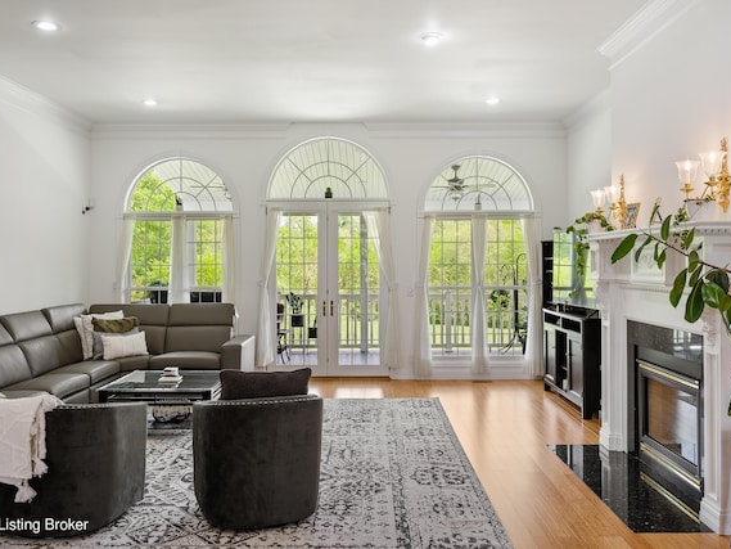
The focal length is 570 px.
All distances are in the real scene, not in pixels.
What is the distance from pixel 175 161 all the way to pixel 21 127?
6.17 ft

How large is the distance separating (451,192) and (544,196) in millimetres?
1158

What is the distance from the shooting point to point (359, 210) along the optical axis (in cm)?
729

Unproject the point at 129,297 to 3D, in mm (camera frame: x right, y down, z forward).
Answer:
(-3066, 300, 7309)

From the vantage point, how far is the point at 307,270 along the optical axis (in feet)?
24.1

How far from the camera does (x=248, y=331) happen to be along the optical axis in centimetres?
717

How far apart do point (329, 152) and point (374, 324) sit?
2.31 m

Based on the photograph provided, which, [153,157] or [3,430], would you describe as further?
[153,157]

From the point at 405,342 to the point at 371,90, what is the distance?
10.2 ft

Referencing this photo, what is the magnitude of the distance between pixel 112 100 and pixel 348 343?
3.96m

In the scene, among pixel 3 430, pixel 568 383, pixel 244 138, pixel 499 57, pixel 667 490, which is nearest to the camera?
pixel 3 430

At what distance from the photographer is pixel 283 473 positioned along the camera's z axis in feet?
9.84

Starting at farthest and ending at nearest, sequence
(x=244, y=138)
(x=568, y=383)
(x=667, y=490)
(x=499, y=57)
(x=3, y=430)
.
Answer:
(x=244, y=138)
(x=568, y=383)
(x=499, y=57)
(x=667, y=490)
(x=3, y=430)

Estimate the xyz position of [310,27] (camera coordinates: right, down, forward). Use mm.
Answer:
(-414, -1845, 4234)

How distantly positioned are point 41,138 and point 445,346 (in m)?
5.28

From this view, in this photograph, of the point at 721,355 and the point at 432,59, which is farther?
the point at 432,59

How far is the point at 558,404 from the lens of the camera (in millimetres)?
5983

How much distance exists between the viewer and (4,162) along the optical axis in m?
5.50

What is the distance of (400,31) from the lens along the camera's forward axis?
4305mm

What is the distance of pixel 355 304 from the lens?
24.1 feet

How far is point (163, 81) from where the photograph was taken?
5460 millimetres

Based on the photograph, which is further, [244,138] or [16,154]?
[244,138]

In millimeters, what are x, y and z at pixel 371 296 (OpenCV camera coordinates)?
(82, 283, 7338)
